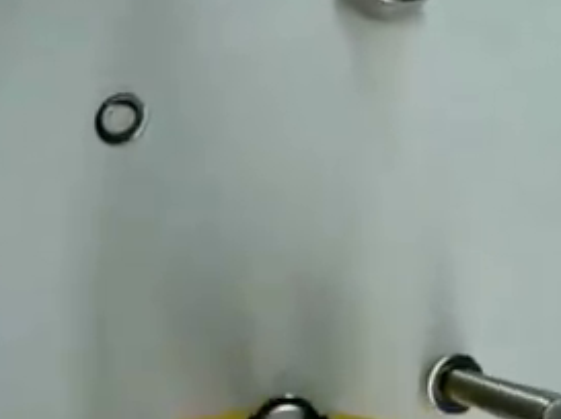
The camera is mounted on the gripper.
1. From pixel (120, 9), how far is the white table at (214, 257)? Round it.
Approx. 4 in.
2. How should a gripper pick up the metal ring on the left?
Close the fingers gently on opposite sides of its outer edge and lift it straight up.
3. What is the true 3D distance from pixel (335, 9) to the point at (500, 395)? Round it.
Approx. 6 in.
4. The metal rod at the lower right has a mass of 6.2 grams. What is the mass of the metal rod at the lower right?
The metal rod has a mass of 6.2 grams.
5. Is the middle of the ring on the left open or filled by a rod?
Open, no rod
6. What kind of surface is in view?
It is a plain, pale grey or whitish surface with soft shadows on it.
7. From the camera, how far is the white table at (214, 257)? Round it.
Approx. 5 in.
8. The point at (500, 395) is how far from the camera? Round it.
Approx. 3 in.
